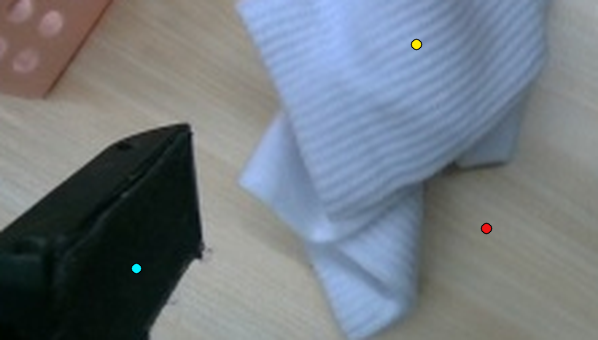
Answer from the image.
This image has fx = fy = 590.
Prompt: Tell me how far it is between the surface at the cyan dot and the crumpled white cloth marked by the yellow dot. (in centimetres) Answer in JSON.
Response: {"value_cm": 10.5}

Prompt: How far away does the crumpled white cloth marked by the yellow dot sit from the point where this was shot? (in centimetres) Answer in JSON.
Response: {"value_cm": 15.8}

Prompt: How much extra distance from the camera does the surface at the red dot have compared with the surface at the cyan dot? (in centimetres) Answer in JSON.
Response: {"value_cm": 11.2}

